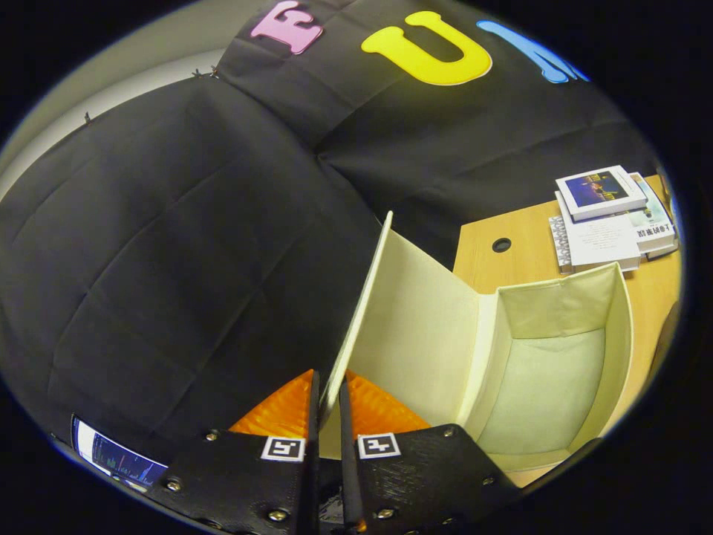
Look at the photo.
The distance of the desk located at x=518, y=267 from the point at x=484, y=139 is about 16.2 in.
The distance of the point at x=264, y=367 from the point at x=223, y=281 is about 11.1 in.
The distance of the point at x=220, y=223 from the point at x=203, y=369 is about 17.0 in.
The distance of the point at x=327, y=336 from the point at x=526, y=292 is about 22.6 in.
